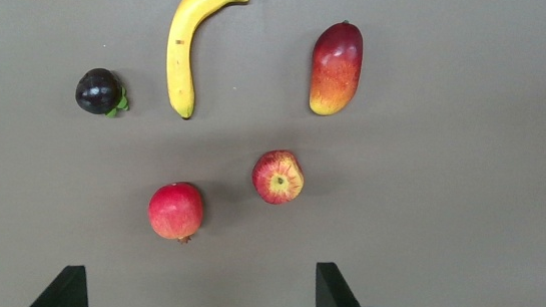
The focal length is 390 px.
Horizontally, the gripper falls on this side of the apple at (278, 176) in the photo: left
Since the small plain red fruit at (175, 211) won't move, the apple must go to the left in the image to meet it.
